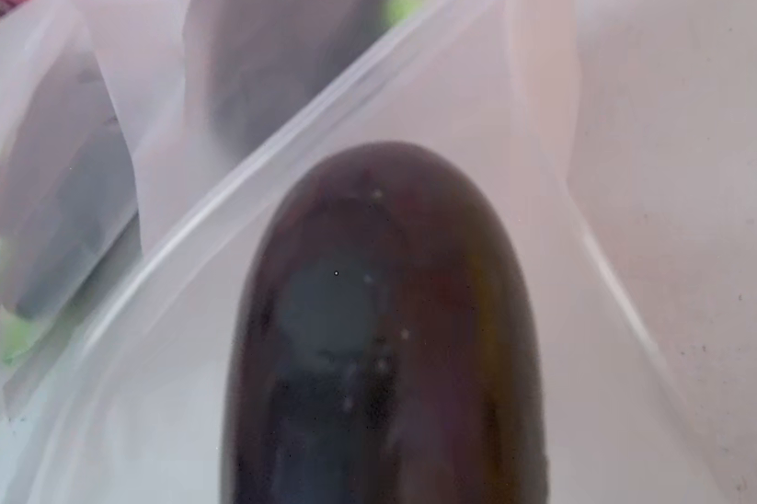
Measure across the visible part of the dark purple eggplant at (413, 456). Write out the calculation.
Actual span ~ 4.3 cm
Opposite edges: (223, 456), (544, 456)
Apparent span = 544 - 223 = 321 px
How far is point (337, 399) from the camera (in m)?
0.077
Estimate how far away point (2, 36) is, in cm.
65.9
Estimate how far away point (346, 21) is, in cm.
27.6
